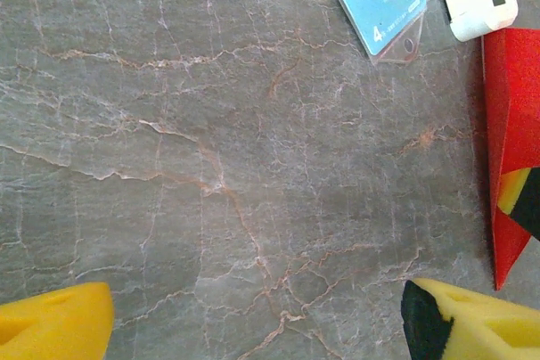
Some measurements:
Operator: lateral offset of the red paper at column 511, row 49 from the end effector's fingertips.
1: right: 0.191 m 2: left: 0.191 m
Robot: 1
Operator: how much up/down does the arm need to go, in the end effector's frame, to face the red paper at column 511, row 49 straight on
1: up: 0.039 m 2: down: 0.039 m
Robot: 1
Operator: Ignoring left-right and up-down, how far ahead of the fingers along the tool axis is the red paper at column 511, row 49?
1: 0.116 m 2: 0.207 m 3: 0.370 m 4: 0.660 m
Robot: 2
